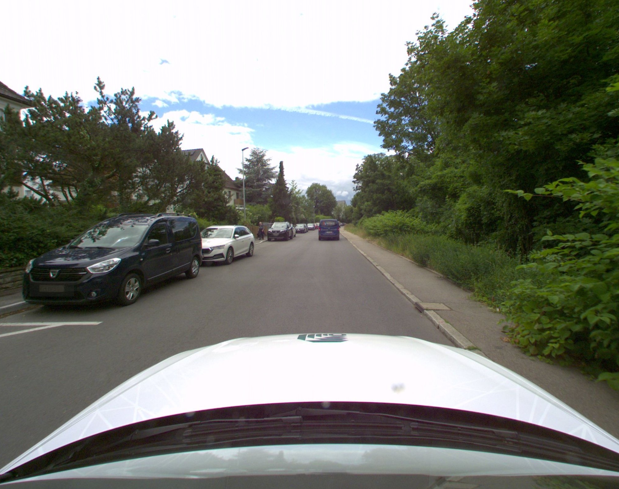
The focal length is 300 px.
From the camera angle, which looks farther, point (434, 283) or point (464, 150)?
point (464, 150)

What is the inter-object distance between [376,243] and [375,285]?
12.4m

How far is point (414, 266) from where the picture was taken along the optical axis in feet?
31.6

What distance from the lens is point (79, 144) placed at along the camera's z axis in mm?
9640

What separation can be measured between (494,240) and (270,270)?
795 centimetres

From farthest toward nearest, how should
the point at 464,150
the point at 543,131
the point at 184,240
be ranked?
the point at 464,150 > the point at 184,240 > the point at 543,131

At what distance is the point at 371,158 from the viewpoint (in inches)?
1418

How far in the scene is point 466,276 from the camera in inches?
257

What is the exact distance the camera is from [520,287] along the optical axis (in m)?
3.85

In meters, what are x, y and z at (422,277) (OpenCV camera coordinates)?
(2.95, 0.84, 7.80)

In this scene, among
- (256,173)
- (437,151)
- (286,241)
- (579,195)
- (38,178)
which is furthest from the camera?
(256,173)

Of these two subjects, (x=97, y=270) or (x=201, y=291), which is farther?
(x=201, y=291)

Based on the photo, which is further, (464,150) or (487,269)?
(464,150)

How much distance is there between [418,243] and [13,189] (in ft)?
36.6

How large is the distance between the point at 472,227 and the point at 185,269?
11893 mm

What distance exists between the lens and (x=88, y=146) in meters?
8.38

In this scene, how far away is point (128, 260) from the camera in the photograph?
5834 mm

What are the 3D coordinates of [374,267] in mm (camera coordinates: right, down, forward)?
(2250, 760, 10298)

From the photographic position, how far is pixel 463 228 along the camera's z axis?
13.0 m

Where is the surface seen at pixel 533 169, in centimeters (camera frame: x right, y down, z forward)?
(553, -183, 709)

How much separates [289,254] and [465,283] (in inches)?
375

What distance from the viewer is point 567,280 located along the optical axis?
8.01ft

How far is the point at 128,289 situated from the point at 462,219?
11.9m
